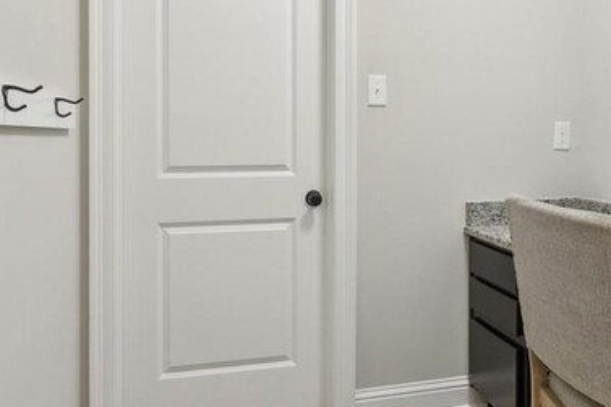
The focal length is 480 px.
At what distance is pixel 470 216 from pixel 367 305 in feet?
1.84

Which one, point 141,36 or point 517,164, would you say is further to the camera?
point 517,164

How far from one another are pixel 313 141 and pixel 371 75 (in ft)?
1.13

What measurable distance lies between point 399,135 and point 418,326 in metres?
0.79

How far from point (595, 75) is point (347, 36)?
1092 millimetres

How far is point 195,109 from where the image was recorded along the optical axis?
5.76 ft

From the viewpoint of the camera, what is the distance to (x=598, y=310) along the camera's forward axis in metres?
1.05

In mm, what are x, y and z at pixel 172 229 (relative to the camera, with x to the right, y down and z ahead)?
(-496, 89, 1813)

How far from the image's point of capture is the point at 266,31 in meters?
1.77

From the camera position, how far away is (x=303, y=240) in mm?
1913

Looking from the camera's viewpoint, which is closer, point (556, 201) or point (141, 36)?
point (141, 36)

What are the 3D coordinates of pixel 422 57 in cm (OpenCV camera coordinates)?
(47, -59, 185)

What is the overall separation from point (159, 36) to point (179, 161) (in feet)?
1.52

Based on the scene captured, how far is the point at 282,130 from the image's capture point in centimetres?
184

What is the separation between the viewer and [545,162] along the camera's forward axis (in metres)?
2.03

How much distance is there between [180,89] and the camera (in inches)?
68.4

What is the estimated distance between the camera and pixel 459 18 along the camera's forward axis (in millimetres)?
1863

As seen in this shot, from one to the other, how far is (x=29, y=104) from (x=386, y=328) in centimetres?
149

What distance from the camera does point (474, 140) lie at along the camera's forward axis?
1.94 meters

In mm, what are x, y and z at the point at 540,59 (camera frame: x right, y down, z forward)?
(1011, -623, 1964)
